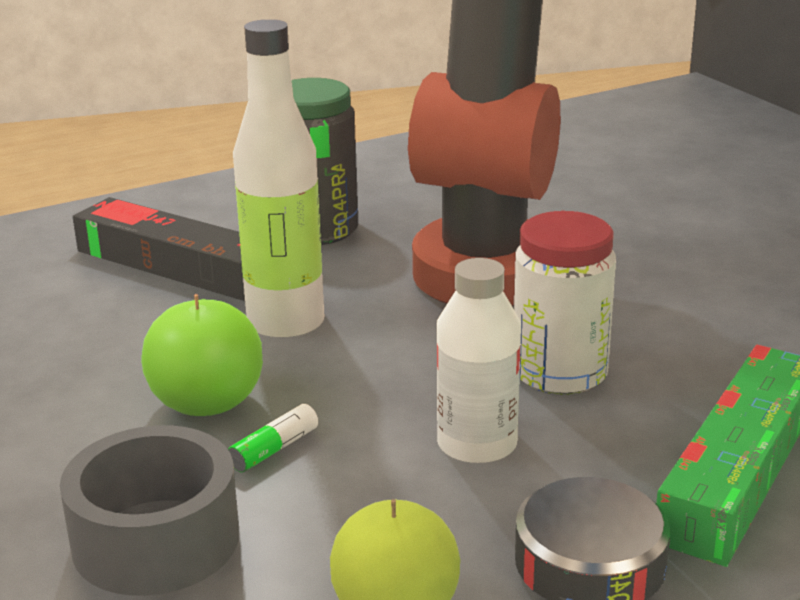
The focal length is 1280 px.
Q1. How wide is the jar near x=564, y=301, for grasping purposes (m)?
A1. 0.065

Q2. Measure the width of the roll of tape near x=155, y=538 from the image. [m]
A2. 0.094

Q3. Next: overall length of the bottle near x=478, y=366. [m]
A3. 0.132

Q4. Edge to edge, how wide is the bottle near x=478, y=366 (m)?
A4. 0.051

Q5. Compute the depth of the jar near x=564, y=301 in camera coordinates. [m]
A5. 0.845

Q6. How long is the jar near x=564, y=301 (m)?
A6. 0.126

